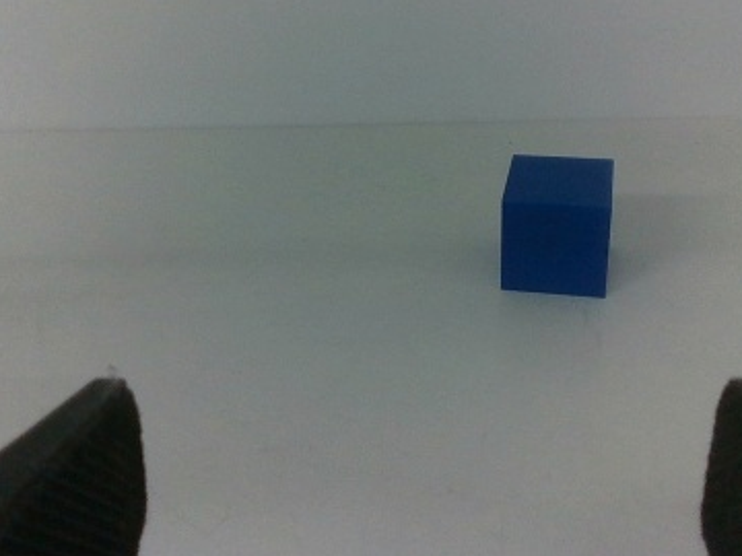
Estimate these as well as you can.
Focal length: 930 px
Can I get the width of the blue cube at (561,188)? Use a full sentence. For the blue cube at (561,188), the width is 48mm.
